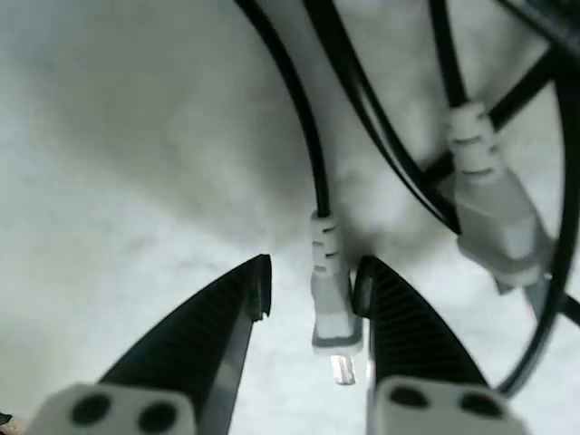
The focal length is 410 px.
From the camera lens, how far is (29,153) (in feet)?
0.396

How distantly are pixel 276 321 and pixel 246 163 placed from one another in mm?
61

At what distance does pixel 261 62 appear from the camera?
0.325 feet

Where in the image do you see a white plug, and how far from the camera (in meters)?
(333, 314), 0.116 meters

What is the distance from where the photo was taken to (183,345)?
0.304 ft

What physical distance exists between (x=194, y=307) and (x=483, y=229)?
7.3 centimetres

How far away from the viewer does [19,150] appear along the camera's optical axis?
12.1 centimetres

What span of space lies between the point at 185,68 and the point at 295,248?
2.36 inches

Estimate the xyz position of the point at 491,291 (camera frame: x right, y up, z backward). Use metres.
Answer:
(0.063, -0.024, -0.126)

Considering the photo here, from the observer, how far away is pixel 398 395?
2.94 inches

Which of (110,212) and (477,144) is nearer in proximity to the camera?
(477,144)

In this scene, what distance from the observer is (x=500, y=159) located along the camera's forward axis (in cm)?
9.0

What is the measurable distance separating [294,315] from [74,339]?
9.1cm

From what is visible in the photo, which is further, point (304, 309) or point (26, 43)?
point (304, 309)

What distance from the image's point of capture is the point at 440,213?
0.105m

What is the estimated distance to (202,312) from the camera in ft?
0.341

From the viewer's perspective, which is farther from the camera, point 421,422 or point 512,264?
point 512,264

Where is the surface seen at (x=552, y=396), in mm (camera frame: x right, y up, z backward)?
(96, -66, -147)
